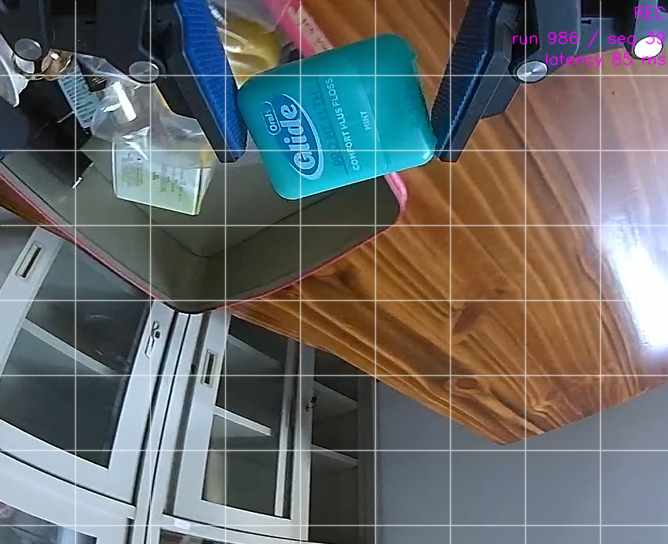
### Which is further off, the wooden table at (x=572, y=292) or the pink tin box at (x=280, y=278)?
It would be the wooden table.

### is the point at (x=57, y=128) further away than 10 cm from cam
Yes.

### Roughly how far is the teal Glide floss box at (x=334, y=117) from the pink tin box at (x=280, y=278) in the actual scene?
I get 15.5 cm.

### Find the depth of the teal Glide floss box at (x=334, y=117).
About 10.5 cm from the camera.

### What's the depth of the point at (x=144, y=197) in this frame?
Its depth is about 21.1 cm.

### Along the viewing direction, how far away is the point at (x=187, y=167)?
Depth: 19.6 cm.

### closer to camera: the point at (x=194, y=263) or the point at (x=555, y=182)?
The point at (x=555, y=182), it seems.

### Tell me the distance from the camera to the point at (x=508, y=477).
Around 109.0 cm.

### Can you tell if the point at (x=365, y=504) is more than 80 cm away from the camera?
Yes.

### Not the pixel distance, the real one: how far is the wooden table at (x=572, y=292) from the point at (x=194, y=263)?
Around 32.8 cm.

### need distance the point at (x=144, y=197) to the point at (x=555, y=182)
My estimate is 25.9 cm.

